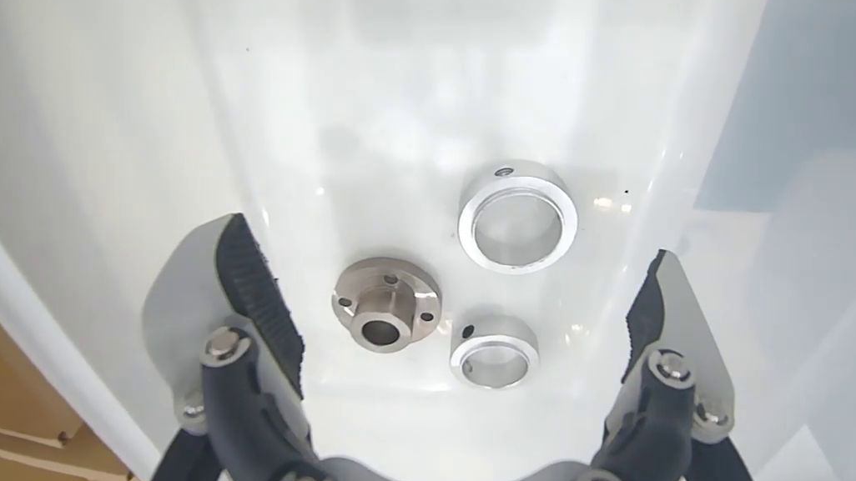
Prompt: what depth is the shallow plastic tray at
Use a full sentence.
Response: The shallow plastic tray has a depth from the camera of 133 mm.

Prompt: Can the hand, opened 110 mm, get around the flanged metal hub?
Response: Yes

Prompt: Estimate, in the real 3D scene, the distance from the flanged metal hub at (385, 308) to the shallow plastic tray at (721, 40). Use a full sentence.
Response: Between the flanged metal hub and the shallow plastic tray, the distance is 167 mm.

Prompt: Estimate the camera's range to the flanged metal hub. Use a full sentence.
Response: The camera is separated from the flanged metal hub by 183 mm.

